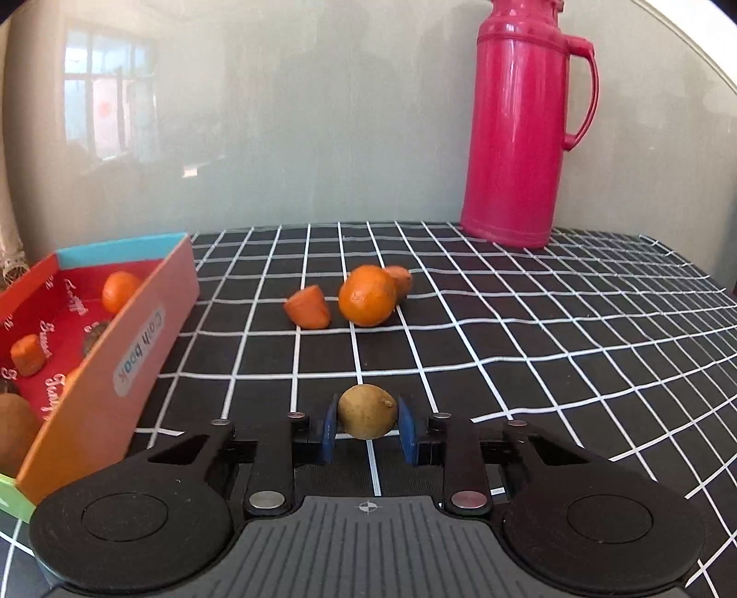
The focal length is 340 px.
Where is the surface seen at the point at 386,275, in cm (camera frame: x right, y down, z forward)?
(1.2, -2.8, 22.9)

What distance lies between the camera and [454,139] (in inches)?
16.81

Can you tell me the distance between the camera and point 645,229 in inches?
20.88

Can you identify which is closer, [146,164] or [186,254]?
[186,254]

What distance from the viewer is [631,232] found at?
0.531 meters

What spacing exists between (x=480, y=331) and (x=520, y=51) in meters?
0.331

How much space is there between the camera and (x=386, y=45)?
34.8cm

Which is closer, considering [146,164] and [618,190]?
[146,164]

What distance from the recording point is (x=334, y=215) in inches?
18.38

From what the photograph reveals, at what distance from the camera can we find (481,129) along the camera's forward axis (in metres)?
0.360

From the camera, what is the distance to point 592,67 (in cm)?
26.9

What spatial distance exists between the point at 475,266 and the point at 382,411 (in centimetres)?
25.2

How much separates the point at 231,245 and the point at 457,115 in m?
0.347

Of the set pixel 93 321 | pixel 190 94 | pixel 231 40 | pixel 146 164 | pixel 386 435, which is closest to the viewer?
pixel 386 435

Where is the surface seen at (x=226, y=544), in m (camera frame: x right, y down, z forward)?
(-0.024, 0.039, 0.046)

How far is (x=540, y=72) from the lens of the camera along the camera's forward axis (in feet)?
0.936

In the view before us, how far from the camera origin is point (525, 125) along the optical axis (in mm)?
325

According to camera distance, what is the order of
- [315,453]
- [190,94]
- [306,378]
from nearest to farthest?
[315,453], [306,378], [190,94]

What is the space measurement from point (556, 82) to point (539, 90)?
3.0 cm

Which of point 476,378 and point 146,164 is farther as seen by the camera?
point 146,164

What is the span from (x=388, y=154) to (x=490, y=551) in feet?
1.531

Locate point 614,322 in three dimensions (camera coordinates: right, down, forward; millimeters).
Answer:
(223, 5, 255)

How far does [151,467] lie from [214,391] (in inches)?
4.82
